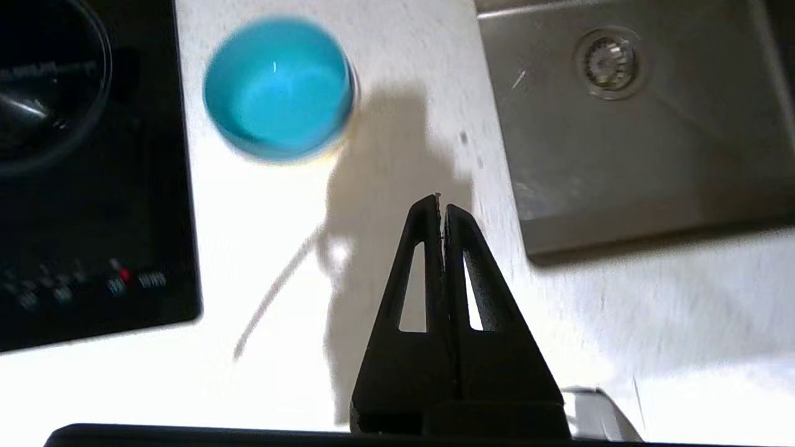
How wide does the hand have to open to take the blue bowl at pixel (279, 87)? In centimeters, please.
11.7
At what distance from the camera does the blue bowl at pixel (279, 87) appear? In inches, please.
13.7
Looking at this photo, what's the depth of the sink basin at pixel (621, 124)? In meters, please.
0.371
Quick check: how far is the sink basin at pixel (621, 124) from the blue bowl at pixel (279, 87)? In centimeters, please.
30.9
